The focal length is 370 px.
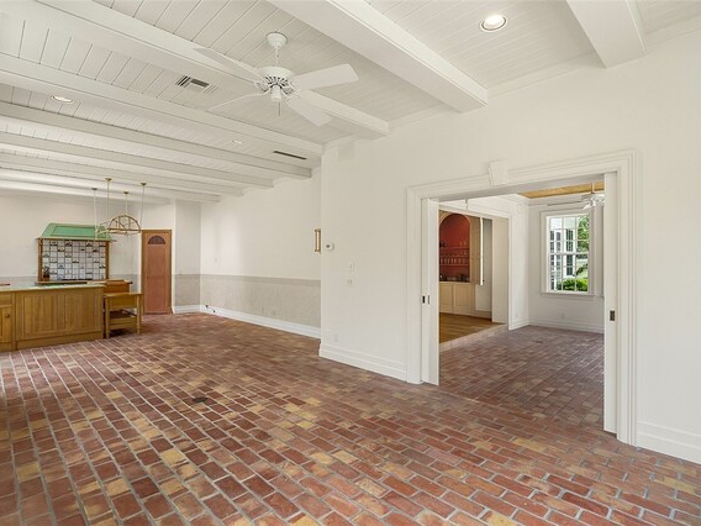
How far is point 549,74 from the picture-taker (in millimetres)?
3210

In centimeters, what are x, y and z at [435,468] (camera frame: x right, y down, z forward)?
(58, 140, 251)

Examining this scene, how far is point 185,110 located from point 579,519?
4787 mm

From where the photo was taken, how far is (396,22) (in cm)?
260

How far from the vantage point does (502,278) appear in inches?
305

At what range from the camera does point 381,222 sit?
4.66 metres

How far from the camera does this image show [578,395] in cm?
387

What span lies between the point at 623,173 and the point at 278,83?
2.69 m

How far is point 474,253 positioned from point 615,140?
6015 millimetres

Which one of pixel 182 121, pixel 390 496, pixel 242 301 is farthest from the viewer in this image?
pixel 242 301

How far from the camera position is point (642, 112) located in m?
2.78

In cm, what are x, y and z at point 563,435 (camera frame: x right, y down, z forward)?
(173, 140, 298)

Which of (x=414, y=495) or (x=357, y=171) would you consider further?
(x=357, y=171)

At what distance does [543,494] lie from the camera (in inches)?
87.1

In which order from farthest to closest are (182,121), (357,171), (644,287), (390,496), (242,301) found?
(242,301)
(357,171)
(182,121)
(644,287)
(390,496)

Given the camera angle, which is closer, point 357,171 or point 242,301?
point 357,171

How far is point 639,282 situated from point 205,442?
140 inches

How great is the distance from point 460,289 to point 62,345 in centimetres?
812

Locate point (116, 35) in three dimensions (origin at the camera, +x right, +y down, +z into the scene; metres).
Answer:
(-1.58, -1.54, 2.57)

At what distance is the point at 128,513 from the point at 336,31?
315 cm

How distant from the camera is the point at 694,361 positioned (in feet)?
8.40

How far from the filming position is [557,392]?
3.99m

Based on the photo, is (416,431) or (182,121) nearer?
(416,431)
